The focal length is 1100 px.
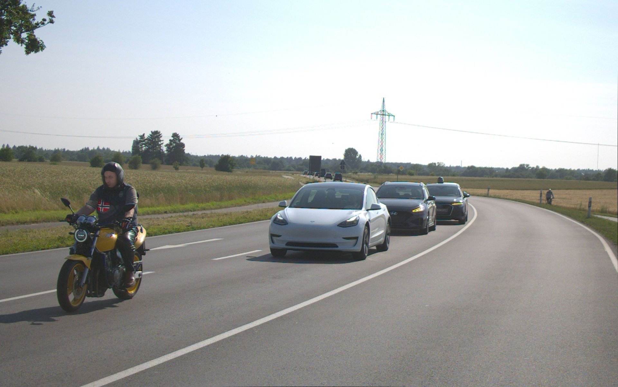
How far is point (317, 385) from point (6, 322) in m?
4.13

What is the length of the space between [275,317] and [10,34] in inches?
843

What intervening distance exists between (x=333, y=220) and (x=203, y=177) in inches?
1632

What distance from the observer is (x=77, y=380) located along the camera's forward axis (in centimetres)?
811

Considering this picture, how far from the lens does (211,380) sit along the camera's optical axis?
26.9 ft

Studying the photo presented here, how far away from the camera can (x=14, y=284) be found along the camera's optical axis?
14.9 metres

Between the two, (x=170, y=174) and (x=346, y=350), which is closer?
(x=346, y=350)

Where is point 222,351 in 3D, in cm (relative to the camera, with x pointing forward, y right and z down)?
(953, -73, 139)

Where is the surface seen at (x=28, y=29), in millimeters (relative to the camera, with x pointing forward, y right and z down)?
(35002, -8852, -5034)

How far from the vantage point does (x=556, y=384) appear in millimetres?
8559

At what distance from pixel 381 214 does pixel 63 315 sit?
10985 millimetres

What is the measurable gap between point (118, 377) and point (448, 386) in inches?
97.4

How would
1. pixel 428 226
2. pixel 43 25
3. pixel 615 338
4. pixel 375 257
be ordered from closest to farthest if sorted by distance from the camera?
pixel 615 338 < pixel 375 257 < pixel 428 226 < pixel 43 25

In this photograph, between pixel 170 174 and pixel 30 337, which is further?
pixel 170 174

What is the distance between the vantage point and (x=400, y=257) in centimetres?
2144

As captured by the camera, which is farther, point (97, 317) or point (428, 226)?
point (428, 226)

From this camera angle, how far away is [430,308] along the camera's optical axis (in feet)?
43.5

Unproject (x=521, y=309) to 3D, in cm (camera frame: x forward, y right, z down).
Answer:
(1333, 259, 144)

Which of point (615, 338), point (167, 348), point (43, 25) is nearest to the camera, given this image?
point (167, 348)

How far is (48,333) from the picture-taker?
10.4 metres

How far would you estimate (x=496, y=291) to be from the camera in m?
15.5

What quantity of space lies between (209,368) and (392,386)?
1.51 metres

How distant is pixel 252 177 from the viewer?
7170cm
